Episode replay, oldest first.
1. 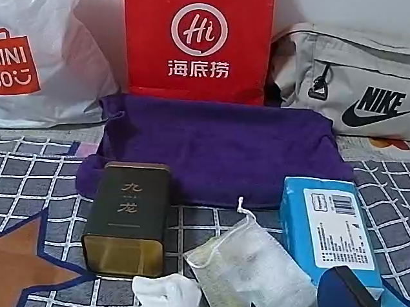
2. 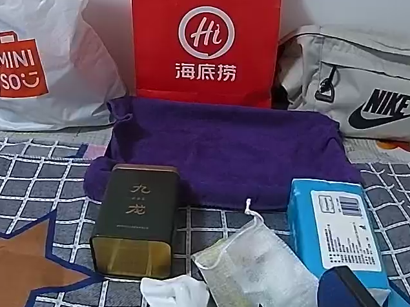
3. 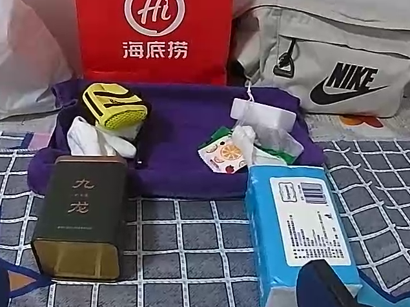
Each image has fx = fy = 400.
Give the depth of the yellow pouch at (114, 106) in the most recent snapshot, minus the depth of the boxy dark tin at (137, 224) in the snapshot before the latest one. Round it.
0.11m

